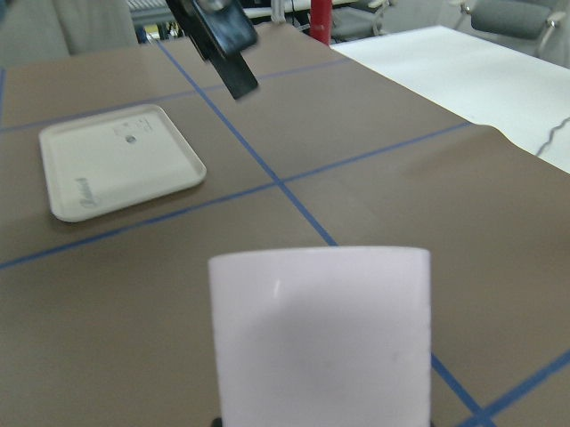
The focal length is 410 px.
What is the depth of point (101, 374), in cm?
39.3
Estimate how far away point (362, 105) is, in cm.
83.5
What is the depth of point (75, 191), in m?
0.620
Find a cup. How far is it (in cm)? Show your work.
Position in the image: (321, 328)
Opposite edges: (214, 336), (429, 336)
Size in the image = 429 - 214 = 215 px
Actual size: about 6.0 cm
Distance from the camera = focal length * actual size / size in the image = 410 * 6.0 / 215 = 11.4 cm
